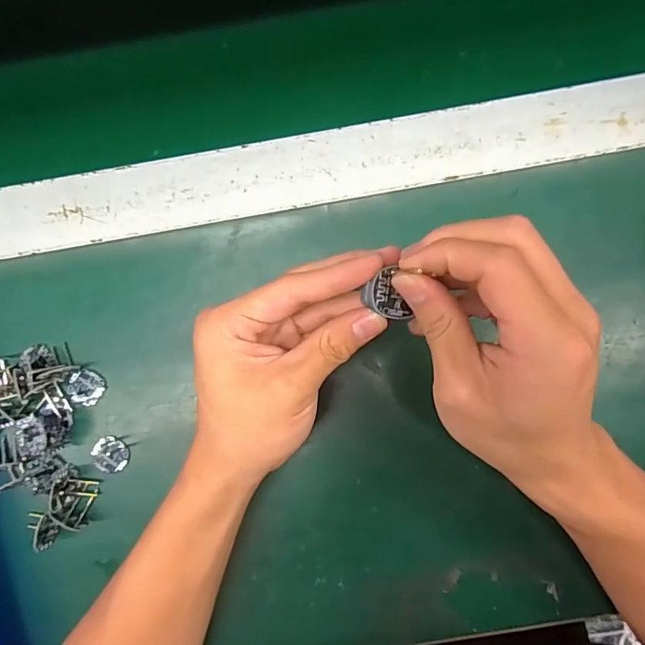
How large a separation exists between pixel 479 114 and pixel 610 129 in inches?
3.49

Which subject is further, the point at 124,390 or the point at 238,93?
the point at 238,93

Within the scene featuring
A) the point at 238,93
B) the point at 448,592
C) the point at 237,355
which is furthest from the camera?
the point at 238,93

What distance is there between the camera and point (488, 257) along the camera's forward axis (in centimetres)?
18.1

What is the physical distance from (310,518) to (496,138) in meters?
0.282

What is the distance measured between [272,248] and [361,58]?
406 millimetres

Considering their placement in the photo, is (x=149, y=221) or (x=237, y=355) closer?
(x=237, y=355)

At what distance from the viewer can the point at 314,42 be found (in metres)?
0.586

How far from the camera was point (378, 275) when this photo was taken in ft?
0.696

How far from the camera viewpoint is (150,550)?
24.1 cm

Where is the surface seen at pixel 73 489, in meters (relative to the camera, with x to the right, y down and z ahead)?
(-0.164, 0.110, 0.306)

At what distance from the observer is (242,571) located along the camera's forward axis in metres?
0.309

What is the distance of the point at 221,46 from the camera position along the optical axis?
0.576 m

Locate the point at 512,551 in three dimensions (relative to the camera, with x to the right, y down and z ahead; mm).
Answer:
(123, 148, 300)

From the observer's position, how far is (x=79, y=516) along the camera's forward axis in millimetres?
306

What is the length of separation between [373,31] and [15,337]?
0.529 metres

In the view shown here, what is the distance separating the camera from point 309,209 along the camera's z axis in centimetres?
31.4

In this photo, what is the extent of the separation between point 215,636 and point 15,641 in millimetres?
134

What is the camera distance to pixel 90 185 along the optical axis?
0.319m

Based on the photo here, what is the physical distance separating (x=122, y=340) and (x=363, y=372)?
168mm

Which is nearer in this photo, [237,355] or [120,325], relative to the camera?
[237,355]

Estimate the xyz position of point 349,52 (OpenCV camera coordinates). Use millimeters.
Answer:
(34, -344, 591)

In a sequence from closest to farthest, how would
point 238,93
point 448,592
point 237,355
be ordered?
point 237,355 < point 448,592 < point 238,93
